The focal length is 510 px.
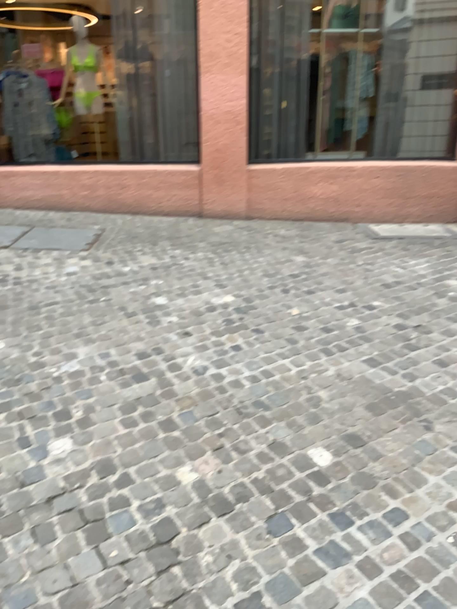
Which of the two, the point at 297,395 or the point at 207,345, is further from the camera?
the point at 207,345

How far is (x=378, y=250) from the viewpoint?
4562 mm

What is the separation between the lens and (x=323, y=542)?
1772 millimetres

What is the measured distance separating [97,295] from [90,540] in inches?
80.1

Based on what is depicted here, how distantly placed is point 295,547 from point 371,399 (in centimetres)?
98

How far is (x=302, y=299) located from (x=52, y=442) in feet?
6.45

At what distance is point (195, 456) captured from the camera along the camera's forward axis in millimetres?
2145

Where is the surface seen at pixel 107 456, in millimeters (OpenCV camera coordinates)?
(-502, 663, 2129)

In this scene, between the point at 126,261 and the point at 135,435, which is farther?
the point at 126,261

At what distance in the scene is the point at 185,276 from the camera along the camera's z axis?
3906 millimetres

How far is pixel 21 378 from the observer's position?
262 cm

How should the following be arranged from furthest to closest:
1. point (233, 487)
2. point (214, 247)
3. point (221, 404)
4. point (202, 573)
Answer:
point (214, 247)
point (221, 404)
point (233, 487)
point (202, 573)

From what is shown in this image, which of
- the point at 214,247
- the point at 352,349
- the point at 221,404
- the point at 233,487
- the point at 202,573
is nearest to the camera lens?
the point at 202,573

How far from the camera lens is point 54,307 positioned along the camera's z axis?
3367mm

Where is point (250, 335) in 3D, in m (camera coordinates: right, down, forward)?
(0.14, 0.23, 3.10)

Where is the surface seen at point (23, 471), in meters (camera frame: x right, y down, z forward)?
(-0.81, 0.69, 2.04)

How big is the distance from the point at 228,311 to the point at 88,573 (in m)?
1.95

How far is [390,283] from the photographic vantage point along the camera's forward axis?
3.86m

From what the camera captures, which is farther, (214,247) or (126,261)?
(214,247)

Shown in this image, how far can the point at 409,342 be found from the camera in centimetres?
305

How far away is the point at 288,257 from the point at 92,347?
6.65 feet

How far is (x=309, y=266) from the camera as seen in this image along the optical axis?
13.6 ft

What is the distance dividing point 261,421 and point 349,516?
0.62 metres
